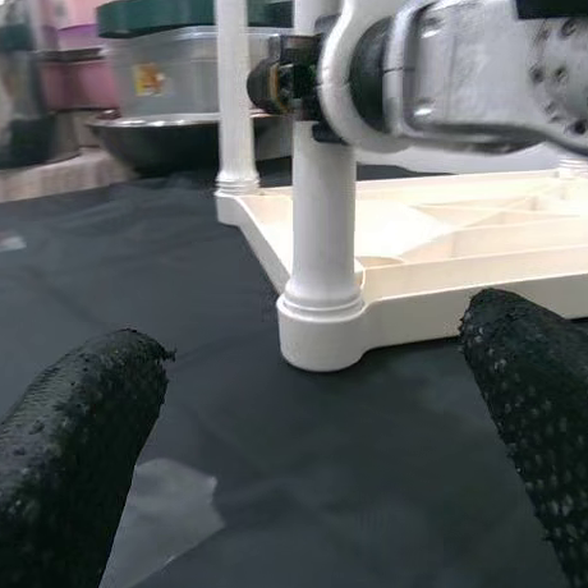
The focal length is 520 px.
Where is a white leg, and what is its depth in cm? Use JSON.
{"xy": [321, 307], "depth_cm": 26.5}
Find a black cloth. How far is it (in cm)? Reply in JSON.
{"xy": [370, 492], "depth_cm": 20.0}
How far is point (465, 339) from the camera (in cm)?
9.9
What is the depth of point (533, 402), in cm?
7.6
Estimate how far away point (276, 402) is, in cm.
25.6
